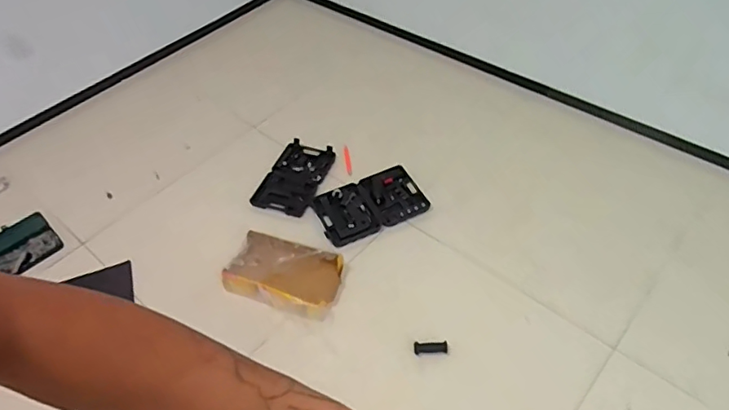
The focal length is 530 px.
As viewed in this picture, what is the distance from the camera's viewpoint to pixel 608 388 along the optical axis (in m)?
1.404

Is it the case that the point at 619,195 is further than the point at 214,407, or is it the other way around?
the point at 619,195

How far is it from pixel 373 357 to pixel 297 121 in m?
1.058

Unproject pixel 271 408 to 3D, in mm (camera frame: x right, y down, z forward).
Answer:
(-65, 142, 367)

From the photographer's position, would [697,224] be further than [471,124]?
No

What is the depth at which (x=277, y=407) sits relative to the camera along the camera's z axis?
0.369 meters

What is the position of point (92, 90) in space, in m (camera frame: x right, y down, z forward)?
(-1.170, -0.491, 2.279)

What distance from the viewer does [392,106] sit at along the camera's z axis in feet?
7.151

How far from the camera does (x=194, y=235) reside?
1.839 meters

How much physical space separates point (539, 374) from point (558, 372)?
51mm

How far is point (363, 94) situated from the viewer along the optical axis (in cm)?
218.6

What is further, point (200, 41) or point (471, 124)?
point (200, 41)

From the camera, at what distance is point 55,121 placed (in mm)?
2274

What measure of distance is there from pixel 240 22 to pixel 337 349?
6.040 feet

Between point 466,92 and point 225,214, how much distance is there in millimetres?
1125

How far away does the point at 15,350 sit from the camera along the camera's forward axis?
12.35 inches

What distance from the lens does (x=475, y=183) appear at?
2046 mm

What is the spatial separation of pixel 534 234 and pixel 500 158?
0.341 m

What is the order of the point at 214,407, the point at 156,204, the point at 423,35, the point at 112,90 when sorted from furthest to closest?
1. the point at 423,35
2. the point at 112,90
3. the point at 156,204
4. the point at 214,407

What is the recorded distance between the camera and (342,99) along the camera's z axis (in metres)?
2.196

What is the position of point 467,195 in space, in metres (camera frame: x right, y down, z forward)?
(0.401, -0.038, 2.043)

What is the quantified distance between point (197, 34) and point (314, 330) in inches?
66.86

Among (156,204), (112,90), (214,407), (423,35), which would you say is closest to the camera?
(214,407)
